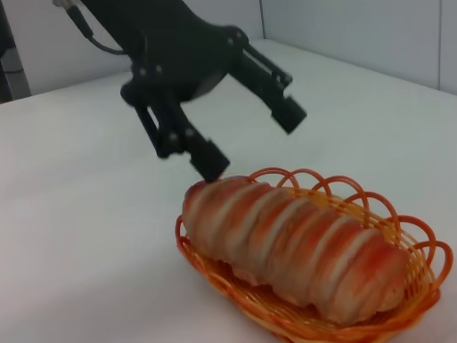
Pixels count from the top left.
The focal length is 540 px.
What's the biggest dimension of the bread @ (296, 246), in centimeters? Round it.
Maybe 14 centimeters.
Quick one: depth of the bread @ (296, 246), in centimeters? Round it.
I'd say 29 centimeters.
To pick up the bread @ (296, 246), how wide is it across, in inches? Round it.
Roughly 2 inches.
